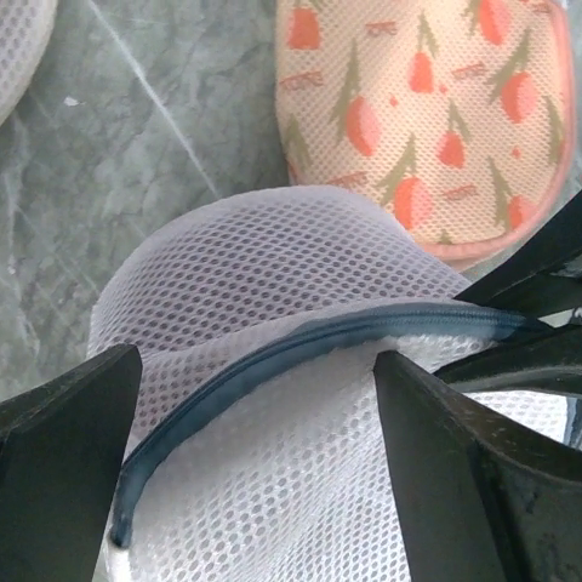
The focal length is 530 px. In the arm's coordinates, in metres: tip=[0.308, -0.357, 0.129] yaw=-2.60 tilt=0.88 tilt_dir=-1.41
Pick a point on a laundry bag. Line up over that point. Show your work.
Laundry bag: at (250, 279)
Spot straight below the gripper: (256, 355)
Gap right in the picture ≈ 0.007 m
Gap up in the picture ≈ 0.020 m
Picture right, in the arm's axes = (cos(yaw), sin(yaw)) = (cos(-2.60), sin(-2.60)) = (-0.857, -0.516)
Picture up, in the arm's axes = (-sin(yaw), cos(yaw)) = (0.516, -0.857)
Move = gap right × picture right + gap up × picture up = 0.007 × (-0.857, -0.516) + 0.020 × (0.516, -0.857) = (0.004, -0.021) m
New position = tip + move = (0.308, -0.357) + (0.004, -0.021) = (0.312, -0.378) m
Distance to move = √(0.004² + (-0.021)²) = 0.021 m
Lined up already (within 0.02 m)? 0.021 ≥ 0.02, so no
